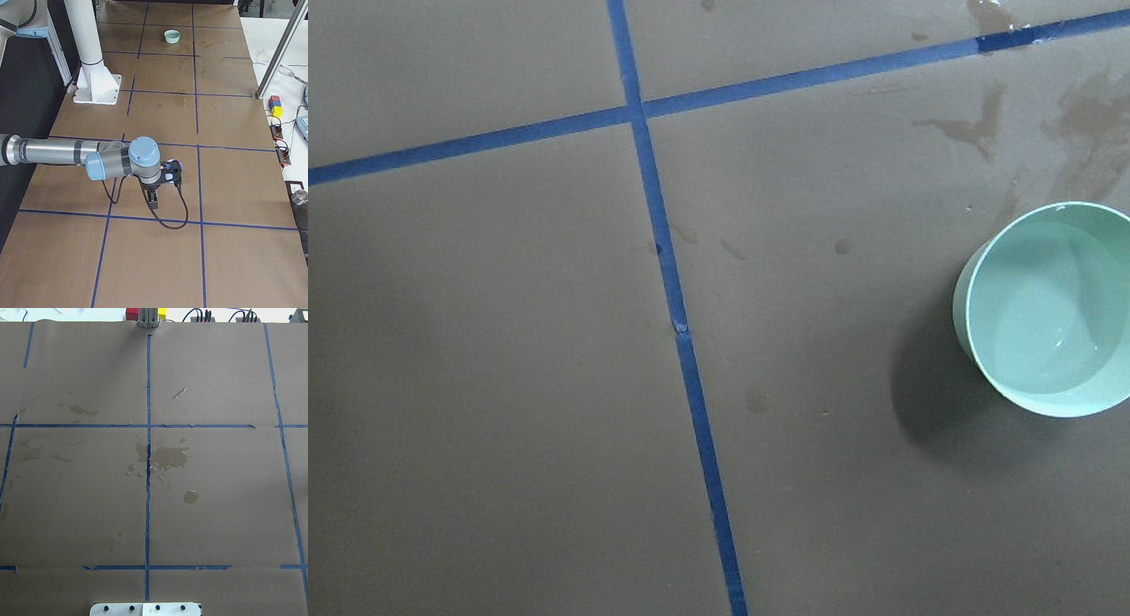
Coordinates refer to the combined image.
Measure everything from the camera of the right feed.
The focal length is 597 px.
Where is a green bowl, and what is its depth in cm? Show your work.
Pixel: (1054, 312)
Endpoints: (1041, 207), (1041, 413)
Span in the image = 413 − 207 = 206 px
Physical span ≈ 11.7 cm
Distance = focal length × physical span ÷ span in the image = 597 × 11.7 ÷ 206 = 33.9 cm
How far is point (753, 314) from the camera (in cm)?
36.2
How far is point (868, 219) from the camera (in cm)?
36.2
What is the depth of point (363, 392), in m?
0.354
